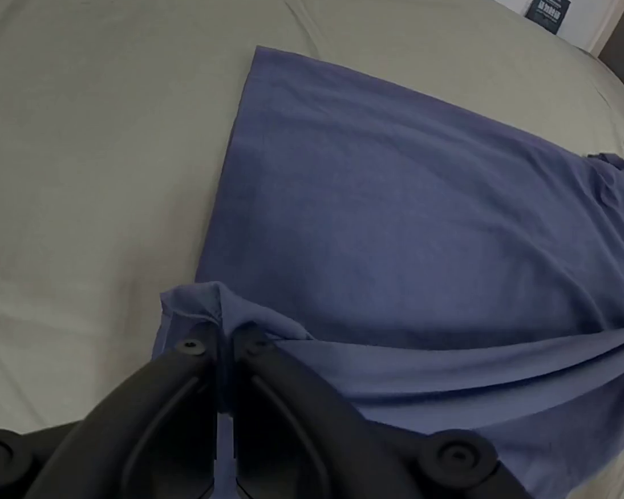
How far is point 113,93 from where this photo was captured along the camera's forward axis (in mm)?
185

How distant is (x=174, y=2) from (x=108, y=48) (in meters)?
0.110

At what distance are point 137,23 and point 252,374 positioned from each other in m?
0.322

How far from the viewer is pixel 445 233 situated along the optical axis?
212 mm

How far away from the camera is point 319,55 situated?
0.260 m

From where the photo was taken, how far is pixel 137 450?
51 millimetres

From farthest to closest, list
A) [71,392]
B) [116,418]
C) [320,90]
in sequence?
[320,90]
[71,392]
[116,418]

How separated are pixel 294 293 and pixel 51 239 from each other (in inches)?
5.39

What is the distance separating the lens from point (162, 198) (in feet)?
0.548

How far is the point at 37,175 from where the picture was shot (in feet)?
0.479

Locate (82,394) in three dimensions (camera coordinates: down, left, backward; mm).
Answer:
(76, 100, -119)

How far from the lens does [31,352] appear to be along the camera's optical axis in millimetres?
116

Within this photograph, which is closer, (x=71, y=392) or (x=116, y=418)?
(x=116, y=418)

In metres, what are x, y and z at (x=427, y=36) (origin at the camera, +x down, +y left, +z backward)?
(-0.255, -0.165, -0.343)

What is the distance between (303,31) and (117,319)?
30.3 cm

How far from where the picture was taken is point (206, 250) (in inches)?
6.42

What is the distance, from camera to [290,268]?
0.173 m

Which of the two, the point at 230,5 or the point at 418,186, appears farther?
the point at 230,5

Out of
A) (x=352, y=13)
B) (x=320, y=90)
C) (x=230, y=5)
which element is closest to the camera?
(x=320, y=90)

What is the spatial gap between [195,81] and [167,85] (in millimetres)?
22

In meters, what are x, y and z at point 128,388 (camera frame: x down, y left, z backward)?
(0.037, 0.042, -0.067)

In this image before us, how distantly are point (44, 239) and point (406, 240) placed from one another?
213 millimetres

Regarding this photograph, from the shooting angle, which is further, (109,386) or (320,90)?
(320,90)
